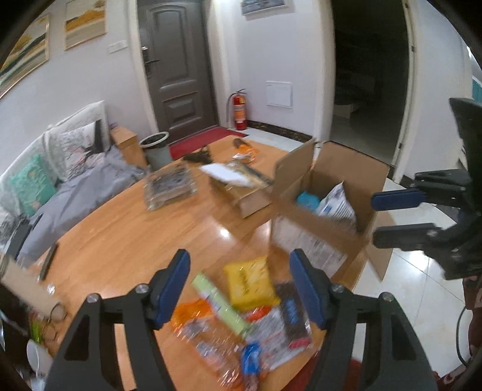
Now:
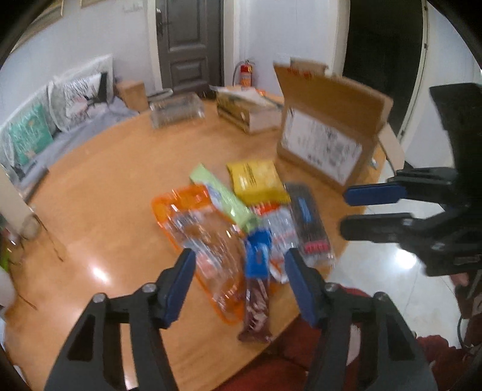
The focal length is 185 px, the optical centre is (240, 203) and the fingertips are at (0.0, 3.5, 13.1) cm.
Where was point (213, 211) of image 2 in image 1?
[215, 320]
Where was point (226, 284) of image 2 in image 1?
[229, 373]
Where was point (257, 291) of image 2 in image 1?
[252, 381]
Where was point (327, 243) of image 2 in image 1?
[308, 339]
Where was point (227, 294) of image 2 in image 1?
[230, 379]
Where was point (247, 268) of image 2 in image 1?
[243, 367]
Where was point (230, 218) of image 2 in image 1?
[229, 326]
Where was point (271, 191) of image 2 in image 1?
[263, 298]
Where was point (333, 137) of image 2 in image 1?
[319, 246]
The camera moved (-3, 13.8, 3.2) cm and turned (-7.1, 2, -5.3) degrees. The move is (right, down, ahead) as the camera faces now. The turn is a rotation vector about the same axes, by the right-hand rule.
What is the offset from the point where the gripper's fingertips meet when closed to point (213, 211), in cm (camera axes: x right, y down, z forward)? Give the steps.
In image 1: (215, 320)
Lens distortion: too large to triangulate
Estimated depth ≈ 23.6 cm
Right of the camera = (x - centre x) · depth / focal length = (213 - 240) · 23.6 / 185 = -3.4 cm
Down from the camera = (y - centre y) · depth / focal length = (211 - 203) · 23.6 / 185 = 1.0 cm
Offset = (right, down, depth) - fingertips = (-3.4, 1.0, 23.6) - (0.0, 3.5, 13.1) = (-3.4, -2.5, 10.5) cm
If I closed now, would that point be between the fingertips? no
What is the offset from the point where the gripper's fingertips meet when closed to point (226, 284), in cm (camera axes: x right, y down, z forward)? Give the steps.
In image 1: (229, 373)
Lens distortion: too large to triangulate
Estimated depth ≈ 18.0 cm
Right of the camera ≈ -1.5 cm
Down from the camera ≈ 8.4 cm
Offset = (right, down, depth) - fingertips = (-1.5, 8.4, 18.0) - (0.0, 3.5, 13.1) = (-1.5, 4.9, 4.9) cm
If I closed now, would that point be between the fingertips? no
